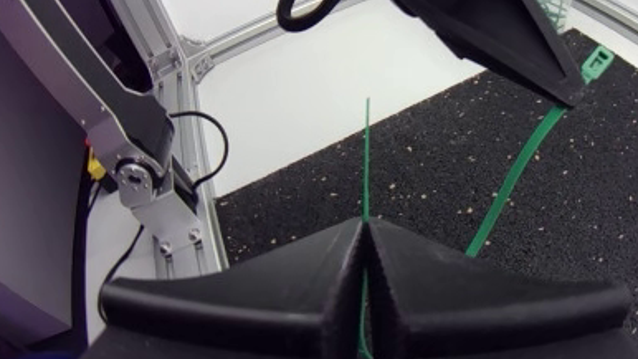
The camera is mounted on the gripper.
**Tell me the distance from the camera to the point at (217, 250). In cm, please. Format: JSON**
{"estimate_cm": 37.9}

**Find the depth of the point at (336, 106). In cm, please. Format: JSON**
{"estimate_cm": 50.9}

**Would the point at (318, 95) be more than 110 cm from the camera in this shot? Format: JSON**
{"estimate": false}

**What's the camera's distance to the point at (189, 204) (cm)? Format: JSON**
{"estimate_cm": 39.6}

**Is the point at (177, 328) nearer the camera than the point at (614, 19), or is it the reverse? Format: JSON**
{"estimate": "point at (177, 328)"}

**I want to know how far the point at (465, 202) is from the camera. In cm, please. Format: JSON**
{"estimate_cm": 35.1}

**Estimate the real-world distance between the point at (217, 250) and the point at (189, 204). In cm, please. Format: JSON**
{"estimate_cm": 6.0}

